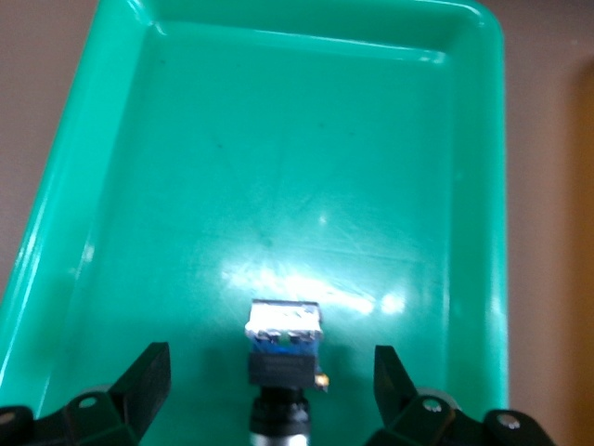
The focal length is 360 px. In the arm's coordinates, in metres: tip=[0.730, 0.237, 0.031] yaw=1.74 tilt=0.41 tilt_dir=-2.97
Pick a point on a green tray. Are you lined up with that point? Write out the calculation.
Green tray: at (264, 149)
Going straight down, the gripper lands at: (276, 354)
Gap right in the picture ≈ -0.010 m
Gap up in the picture ≈ 0.121 m
Picture right, in the arm's axes = (cos(yaw), sin(yaw)) = (cos(1.74), sin(1.74)) = (-0.168, 0.986)
Picture up, in the arm's axes = (-sin(yaw), cos(yaw)) = (-0.986, -0.168)
Move = gap right × picture right + gap up × picture up = -0.010 × (-0.168, 0.986) + 0.121 × (-0.986, -0.168) = (-0.118, -0.030) m
Goal = tip + move = (0.730, 0.237) + (-0.118, -0.030) = (0.612, 0.207) m
Distance to move = √((-0.118)² + (-0.030)²) = 0.122 m
Lined up (within 0.02 m)? 0.122 ≥ 0.02, so no
